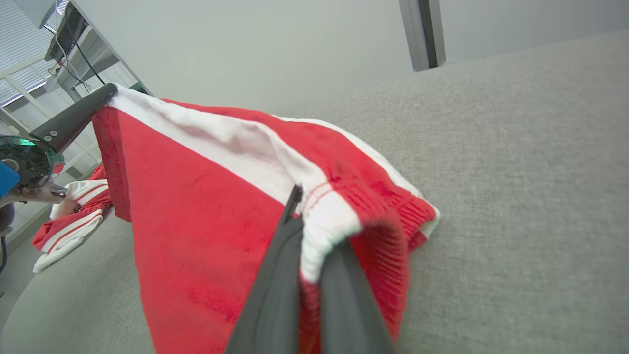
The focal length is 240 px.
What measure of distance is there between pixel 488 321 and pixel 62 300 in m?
0.398

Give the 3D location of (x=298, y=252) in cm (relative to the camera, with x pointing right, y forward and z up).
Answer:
(-0.4, 6.9, -2.3)

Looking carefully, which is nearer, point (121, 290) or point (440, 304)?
point (440, 304)

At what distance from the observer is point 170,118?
190 millimetres

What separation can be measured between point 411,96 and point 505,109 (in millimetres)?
90

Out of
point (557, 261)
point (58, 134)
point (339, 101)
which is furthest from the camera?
point (339, 101)

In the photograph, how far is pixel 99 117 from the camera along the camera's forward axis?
23.3 cm

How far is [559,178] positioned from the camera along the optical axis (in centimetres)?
11.9

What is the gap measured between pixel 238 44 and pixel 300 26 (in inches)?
8.12

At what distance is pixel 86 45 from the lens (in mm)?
1013

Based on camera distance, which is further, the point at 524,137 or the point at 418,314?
the point at 524,137

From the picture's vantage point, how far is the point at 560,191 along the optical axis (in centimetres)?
11.4

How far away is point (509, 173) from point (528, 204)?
0.023 meters

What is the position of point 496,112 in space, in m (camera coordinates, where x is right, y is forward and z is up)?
(0.135, 0.175, 0.046)

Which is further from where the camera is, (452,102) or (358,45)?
(358,45)

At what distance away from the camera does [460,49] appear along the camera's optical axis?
0.502 m

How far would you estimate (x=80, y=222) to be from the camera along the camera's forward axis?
1.199ft

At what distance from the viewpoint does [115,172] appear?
225 millimetres

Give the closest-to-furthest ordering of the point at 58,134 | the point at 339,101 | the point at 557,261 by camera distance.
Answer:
the point at 557,261
the point at 58,134
the point at 339,101

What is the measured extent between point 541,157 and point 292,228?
150mm

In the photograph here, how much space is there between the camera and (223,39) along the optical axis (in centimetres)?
68.6

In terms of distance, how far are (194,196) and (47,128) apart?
149mm

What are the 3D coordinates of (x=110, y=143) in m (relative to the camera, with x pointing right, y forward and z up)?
(-0.193, 0.224, 0.029)
